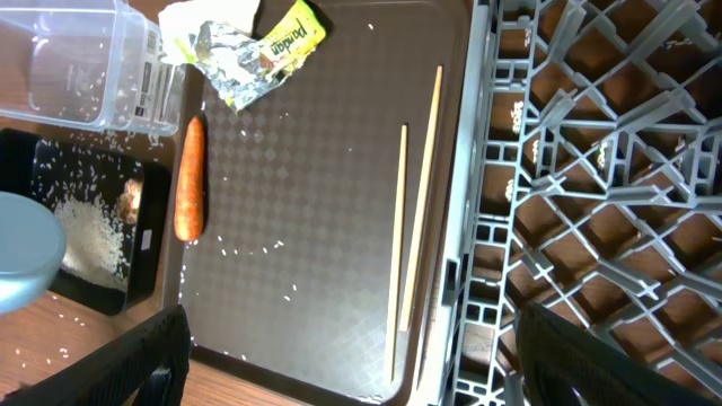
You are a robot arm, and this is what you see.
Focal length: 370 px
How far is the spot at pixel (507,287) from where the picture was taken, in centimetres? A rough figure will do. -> Its depth is about 31 cm.
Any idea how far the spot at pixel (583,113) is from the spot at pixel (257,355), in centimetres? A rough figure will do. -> It comes to 38 cm.
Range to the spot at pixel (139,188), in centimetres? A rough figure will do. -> It's 42 cm away.
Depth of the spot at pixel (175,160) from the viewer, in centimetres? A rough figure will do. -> Approximately 43 cm.
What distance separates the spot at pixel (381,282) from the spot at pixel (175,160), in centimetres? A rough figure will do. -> approx 28 cm
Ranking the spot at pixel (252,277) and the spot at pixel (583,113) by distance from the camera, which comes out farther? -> That would be the spot at pixel (252,277).
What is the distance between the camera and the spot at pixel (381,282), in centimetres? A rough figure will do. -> It's 34 cm away.
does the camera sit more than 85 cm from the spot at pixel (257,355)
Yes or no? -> No.
